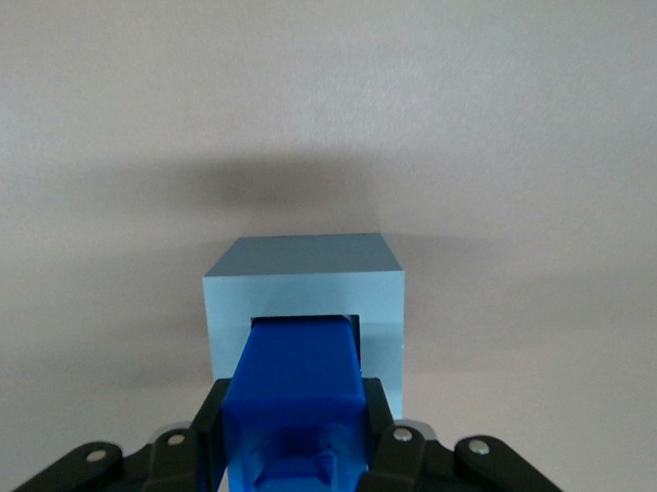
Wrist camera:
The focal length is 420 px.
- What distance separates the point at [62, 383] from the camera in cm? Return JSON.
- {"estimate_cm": 28}
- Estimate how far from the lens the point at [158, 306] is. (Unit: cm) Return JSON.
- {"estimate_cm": 27}
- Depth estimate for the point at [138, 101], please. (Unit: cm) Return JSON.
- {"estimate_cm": 24}
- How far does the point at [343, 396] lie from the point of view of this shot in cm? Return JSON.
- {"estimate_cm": 13}
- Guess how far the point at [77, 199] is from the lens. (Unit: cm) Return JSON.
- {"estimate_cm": 25}
